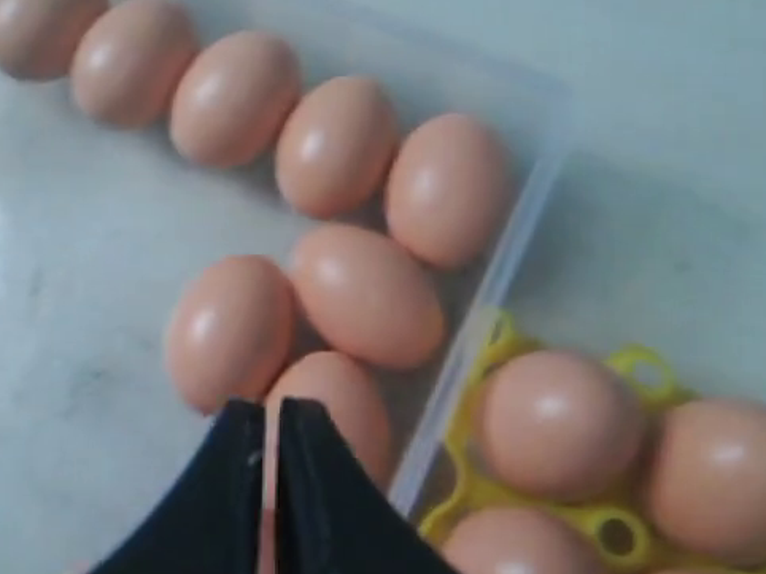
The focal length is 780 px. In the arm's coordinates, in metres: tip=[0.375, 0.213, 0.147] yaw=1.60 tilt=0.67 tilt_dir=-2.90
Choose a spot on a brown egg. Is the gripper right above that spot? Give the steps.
Brown egg: pixel (37, 13)
Going straight down, the gripper lands at: (341, 474)
Error right in the image: about -0.110 m
Error up in the image: about 0.164 m
Image right, in the arm's axes = (cos(yaw), sin(yaw)) = (cos(1.60), sin(1.60)) = (-0.029, 1.000)
Image up, in the arm's axes = (-sin(yaw), cos(yaw)) = (-1.000, -0.029)
Move = error right * image right + error up * image up = -0.110 * (-0.029, 1.000) + 0.164 * (-1.000, -0.029) = (-0.161, -0.115) m
Target = tip + move = (0.375, 0.213) + (-0.161, -0.115) = (0.214, 0.098) m
Distance to move = sqrt((-0.161)^2 + (-0.115)^2) = 0.198 m
Lined up (within 0.02 m)? 0.198 >= 0.02, so no
